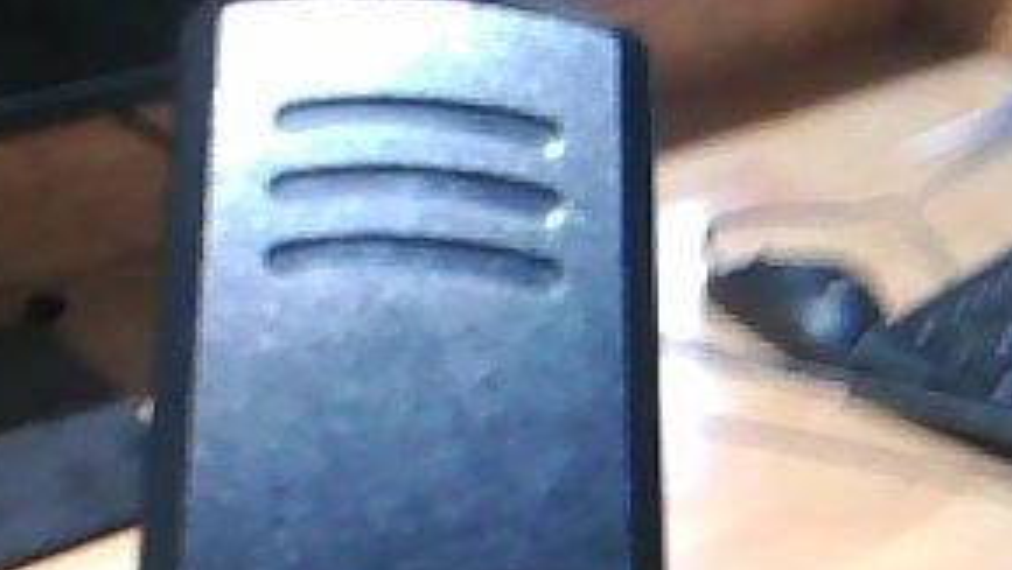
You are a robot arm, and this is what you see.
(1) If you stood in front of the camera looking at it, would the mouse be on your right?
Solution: no
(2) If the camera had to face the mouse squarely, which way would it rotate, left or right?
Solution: right
